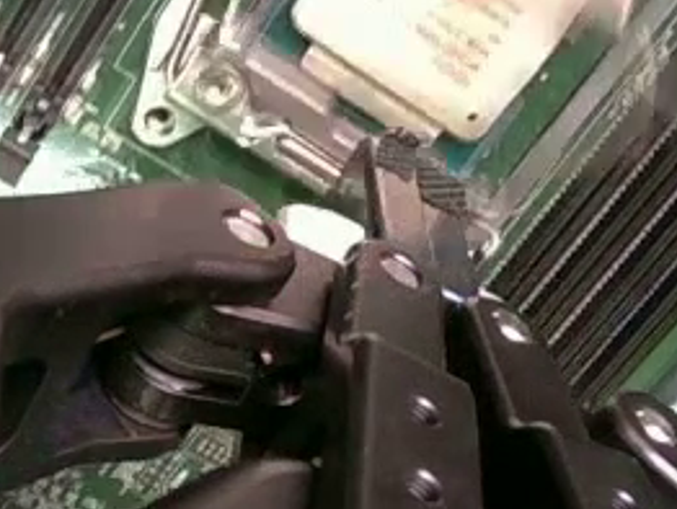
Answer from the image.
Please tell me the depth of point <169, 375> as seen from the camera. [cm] Approx. 11.2 centimetres
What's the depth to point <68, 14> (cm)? Approx. 17.3 centimetres
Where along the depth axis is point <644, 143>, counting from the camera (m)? Approx. 0.196 metres
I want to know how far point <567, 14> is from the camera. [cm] Approx. 17.9 centimetres
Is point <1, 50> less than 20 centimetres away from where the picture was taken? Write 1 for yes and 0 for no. 1
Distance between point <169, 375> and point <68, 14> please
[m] Approx. 0.087 metres
